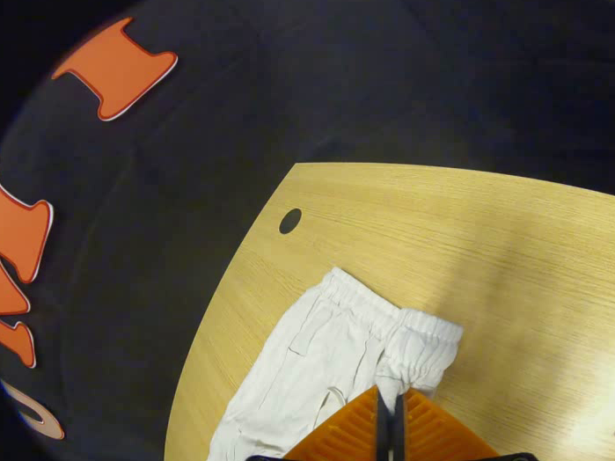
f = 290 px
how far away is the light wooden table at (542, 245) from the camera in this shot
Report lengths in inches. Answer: approx. 7.4 inches
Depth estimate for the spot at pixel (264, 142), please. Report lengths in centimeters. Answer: approx. 60.3 centimeters
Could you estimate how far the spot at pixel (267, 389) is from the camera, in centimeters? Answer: approx. 31.7 centimeters
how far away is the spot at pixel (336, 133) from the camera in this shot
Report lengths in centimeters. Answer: approx. 64.7 centimeters
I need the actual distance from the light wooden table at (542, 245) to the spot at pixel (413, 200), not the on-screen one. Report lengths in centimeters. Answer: approx. 17.2 centimeters
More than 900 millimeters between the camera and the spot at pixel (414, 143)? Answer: no
